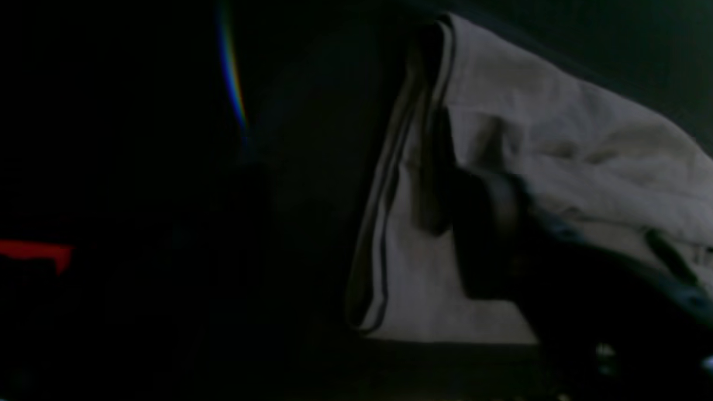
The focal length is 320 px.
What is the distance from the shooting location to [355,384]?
165 mm

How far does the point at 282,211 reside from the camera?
15.0 centimetres

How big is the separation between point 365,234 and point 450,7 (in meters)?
0.14

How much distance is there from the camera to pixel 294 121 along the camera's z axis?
15.2 cm

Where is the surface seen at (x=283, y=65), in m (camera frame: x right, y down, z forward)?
(-0.034, -0.064, 0.150)

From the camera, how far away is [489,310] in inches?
7.71

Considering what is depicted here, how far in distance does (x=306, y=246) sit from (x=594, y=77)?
0.25m

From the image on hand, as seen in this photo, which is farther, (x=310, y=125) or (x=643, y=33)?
(x=643, y=33)

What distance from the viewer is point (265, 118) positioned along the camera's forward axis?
0.15m

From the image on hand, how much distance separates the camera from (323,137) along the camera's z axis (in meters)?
0.16

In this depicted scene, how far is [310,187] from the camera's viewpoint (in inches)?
6.10

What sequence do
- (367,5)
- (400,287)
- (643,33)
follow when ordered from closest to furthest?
(400,287), (367,5), (643,33)

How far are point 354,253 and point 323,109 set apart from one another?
72 mm

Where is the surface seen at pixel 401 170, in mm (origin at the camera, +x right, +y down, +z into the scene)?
(21, -14, 151)

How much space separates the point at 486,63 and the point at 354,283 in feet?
0.36

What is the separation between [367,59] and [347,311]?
0.13 metres

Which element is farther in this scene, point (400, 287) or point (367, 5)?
point (367, 5)

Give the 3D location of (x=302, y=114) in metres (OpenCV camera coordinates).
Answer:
(-0.026, -0.041, 0.153)

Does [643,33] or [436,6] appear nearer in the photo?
[436,6]

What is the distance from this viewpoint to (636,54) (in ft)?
0.84

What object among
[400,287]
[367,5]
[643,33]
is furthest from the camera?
[643,33]

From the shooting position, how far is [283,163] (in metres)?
0.15

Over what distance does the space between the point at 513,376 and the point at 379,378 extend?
0.10 meters
